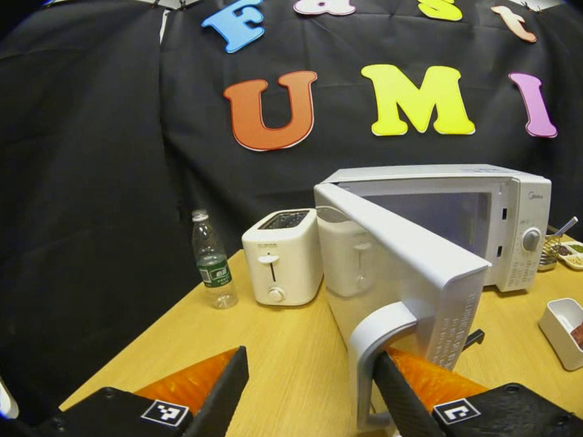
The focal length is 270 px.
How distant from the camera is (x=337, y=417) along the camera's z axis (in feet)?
0.683

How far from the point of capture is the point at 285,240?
1.411 feet

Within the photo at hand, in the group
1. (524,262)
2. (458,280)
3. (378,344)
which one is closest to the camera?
(458,280)

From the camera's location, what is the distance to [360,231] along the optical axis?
19.7cm

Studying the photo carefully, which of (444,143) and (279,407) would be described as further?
(444,143)

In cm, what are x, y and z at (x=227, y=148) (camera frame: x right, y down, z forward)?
(-20.4, -25.4, 78.8)

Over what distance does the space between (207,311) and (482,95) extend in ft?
3.458

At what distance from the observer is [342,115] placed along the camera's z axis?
0.733m

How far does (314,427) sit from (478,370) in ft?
0.733

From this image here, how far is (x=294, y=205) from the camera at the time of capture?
0.801 meters

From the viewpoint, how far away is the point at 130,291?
26.31 inches

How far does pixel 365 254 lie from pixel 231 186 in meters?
0.681

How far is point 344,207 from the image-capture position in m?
0.245

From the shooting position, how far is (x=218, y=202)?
84.0 cm

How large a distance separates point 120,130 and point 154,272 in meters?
0.519

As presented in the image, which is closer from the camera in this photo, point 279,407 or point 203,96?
point 279,407

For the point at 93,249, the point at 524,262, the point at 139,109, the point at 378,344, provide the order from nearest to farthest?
the point at 378,344, the point at 524,262, the point at 93,249, the point at 139,109

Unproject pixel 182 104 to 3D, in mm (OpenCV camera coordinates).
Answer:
(-372, -438, 754)

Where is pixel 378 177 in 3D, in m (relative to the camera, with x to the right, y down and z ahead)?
(0.131, -0.072, 0.376)

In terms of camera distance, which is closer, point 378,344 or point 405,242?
point 378,344

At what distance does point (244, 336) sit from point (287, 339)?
2.94 inches

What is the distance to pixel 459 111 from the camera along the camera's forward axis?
645 millimetres

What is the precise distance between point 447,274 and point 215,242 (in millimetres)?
425
